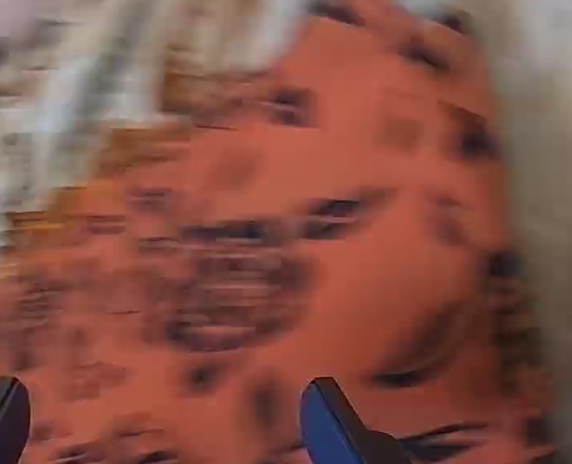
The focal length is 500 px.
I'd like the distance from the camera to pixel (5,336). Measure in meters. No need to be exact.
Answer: About 0.31 meters
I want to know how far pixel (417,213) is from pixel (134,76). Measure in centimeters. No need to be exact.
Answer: About 30 centimeters
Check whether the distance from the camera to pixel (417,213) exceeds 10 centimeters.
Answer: Yes
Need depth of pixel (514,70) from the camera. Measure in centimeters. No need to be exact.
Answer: About 18 centimeters
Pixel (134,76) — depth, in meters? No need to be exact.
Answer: About 0.39 meters
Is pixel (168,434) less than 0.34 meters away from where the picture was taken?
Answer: Yes
